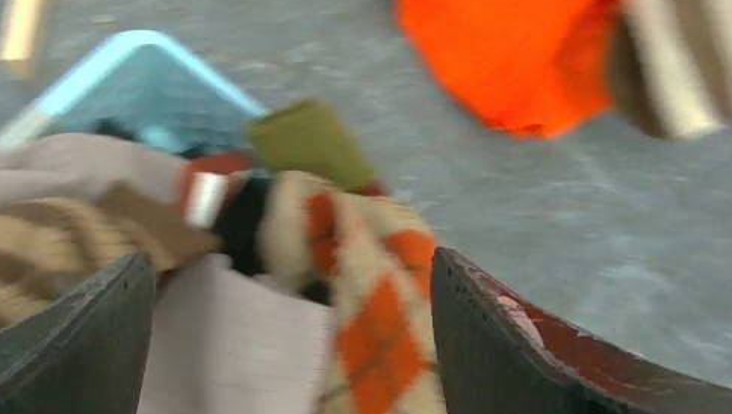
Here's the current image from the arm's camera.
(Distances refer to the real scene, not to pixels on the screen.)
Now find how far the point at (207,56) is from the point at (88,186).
Straight line: 5.8 inches.
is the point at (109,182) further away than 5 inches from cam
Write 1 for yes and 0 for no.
1
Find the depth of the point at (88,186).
It's about 11.0 inches away.
